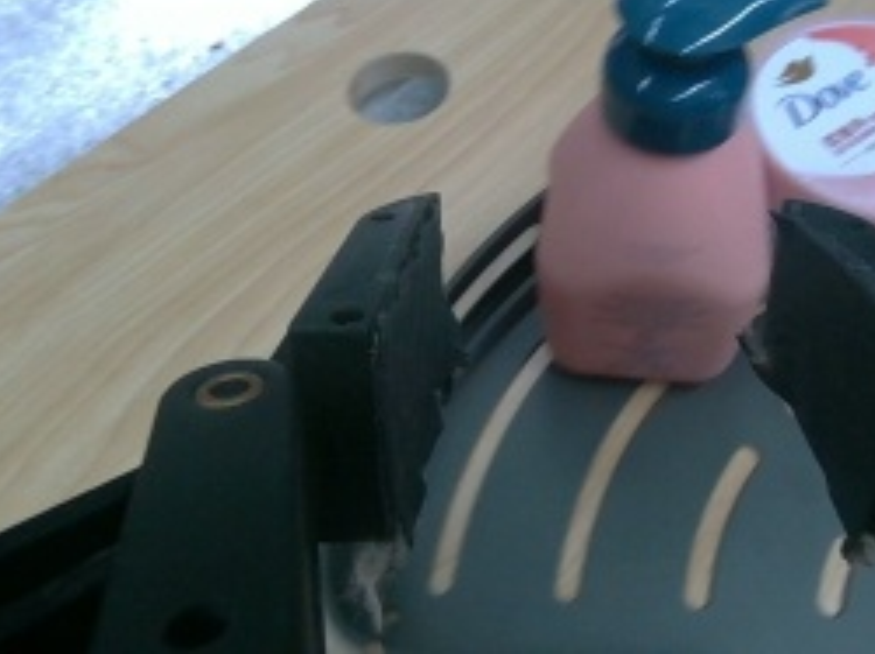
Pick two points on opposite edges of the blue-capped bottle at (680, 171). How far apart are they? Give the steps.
Real size ~ 6.1 cm
Endpoints: (556, 146), (765, 189)
Apparent size = sqrt((765 - 556)**2 + (189 - 146)**2) = 213 px
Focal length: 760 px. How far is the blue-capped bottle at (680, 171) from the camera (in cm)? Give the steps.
Depth = focal length * real size / apparent size = 760 * 6.1 / 213 = 21.8 cm
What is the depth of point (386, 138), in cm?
35.2
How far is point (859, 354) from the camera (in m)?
0.083
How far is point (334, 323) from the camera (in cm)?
7.7
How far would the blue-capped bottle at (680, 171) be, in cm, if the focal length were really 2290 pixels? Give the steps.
Depth = focal length * real size / apparent size = 2290 * 6.1 / 213 = 65.6 cm
